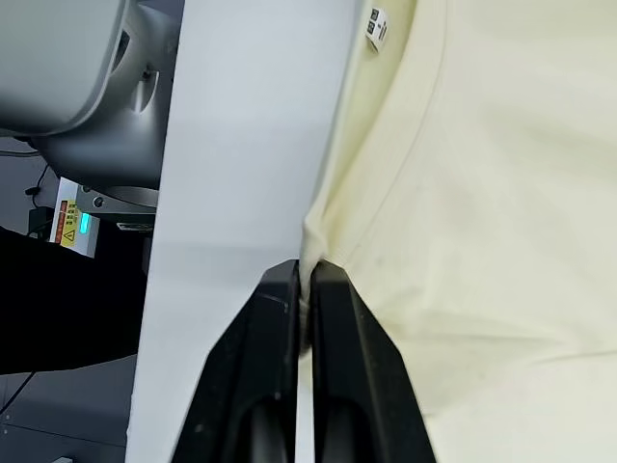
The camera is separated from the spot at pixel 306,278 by 8 cm.
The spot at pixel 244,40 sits 16 cm from the camera.
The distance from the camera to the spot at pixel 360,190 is 11 cm.
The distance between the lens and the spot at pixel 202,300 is 15 cm.
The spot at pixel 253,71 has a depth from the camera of 16 cm.
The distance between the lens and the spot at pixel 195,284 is 15 cm.
